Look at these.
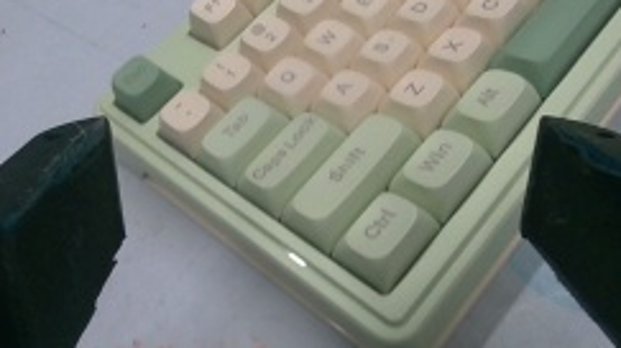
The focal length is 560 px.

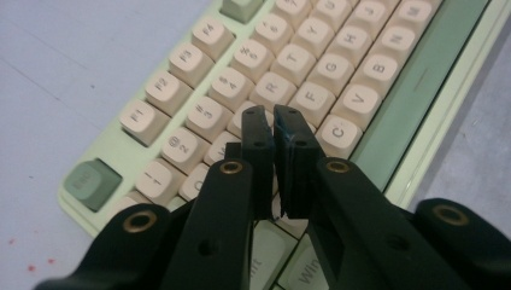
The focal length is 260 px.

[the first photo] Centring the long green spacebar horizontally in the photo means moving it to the left.
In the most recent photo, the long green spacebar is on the right.
